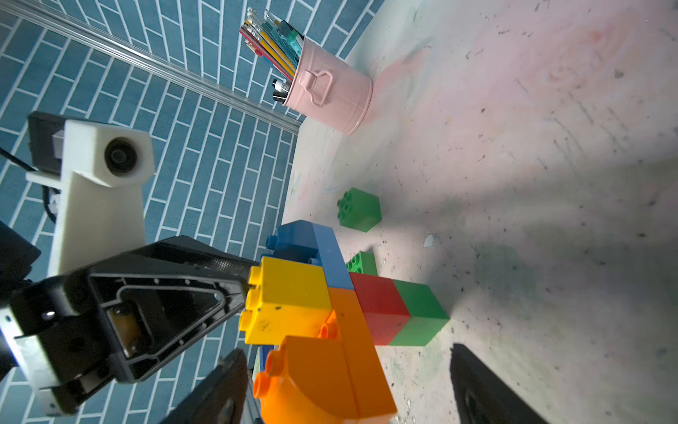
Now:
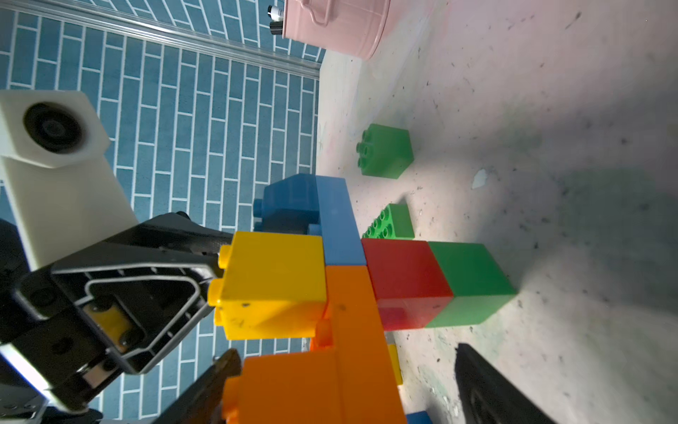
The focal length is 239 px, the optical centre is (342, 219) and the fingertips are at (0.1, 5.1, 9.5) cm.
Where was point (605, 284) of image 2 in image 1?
[498, 314]
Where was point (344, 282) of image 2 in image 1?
[341, 298]
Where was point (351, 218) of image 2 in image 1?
[341, 256]
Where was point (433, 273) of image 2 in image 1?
[397, 299]
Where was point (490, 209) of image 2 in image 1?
[434, 262]
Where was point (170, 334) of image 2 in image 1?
[181, 342]
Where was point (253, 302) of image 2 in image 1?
[284, 306]
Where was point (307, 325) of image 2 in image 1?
[312, 330]
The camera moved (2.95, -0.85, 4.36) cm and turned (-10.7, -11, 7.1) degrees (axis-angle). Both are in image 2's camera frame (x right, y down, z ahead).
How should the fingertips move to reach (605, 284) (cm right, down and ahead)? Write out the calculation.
In image 1: (498, 314)
Lens distortion: small
Corrected for the turn = (498, 314) rotated by (10.7, 11, -7.1) degrees = (572, 252)
Shift in x = 572 - 605 = -33 px
Pixels from centre = 572 - 342 = 230 px
Depth = (focal length * move right - pixels from centre * move ahead) / shift = (239 * 2.95 - 230 * 4.36) / (-33) = (705.05 - 1002.8) / (-33) = -297.75 / (-33) = 9.0 cm
Right of the camera = (x - centre x) * depth / focal length = (605 - 342) * 9.0 / 239 = 9.9 cm
Down from the camera = (y - centre y) * depth / focal length = (284 - 219) * 9.0 / 239 = 2.4 cm
Offset = (right, down, depth) - fingertips = (9.9, 2.4, 9.0) - (0.1, 5.1, 9.5) = (9.8, -2.7, -0.5) cm
Is that point where the fingertips would close? no
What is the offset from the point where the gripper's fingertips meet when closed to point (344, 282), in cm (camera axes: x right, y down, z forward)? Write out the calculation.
In image 1: (341, 298)
Lens distortion: small
Corrected for the turn = (341, 298) rotated by (10.7, 11, -7.1) degrees = (393, 249)
Shift in x = 393 - 344 = 49 px
Pixels from centre = 393 - 342 = 51 px
Depth = (focal length * move right - pixels from centre * move ahead) / shift = (239 * 2.95 - 51 * 4.36) / 49 = (705.05 - 222.36) / 49 = 482.69 / 49 = 9.9 cm
Right of the camera ~ 0.1 cm
Down from the camera ~ 2.4 cm
Offset = (right, down, depth) - fingertips = (0.1, 2.4, 9.9) - (0.1, 5.1, 9.5) = (0.0, -2.7, 0.4) cm
Is that point where the fingertips would close? no
